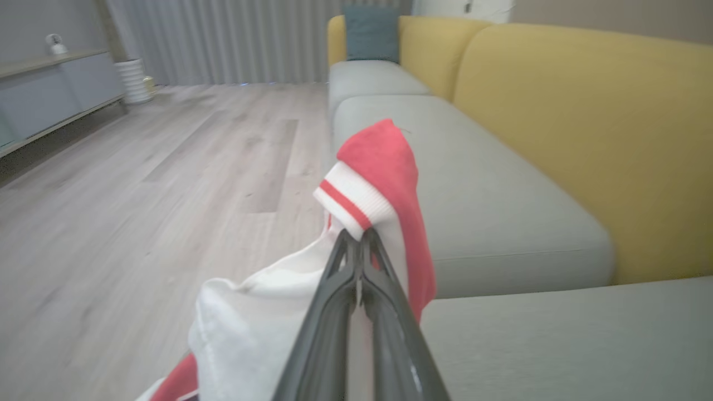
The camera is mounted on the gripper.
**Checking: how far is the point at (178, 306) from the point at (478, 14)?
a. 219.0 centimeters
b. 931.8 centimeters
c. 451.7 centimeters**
a.

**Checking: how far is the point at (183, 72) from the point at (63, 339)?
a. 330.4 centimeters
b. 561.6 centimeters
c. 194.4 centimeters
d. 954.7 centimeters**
a.

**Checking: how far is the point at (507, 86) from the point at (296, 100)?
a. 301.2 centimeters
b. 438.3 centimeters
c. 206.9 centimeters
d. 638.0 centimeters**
c.

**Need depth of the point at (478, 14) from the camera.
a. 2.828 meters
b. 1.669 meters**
b.

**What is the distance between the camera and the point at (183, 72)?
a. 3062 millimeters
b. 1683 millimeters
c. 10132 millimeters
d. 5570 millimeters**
a.

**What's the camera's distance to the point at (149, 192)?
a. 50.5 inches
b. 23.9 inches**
a.

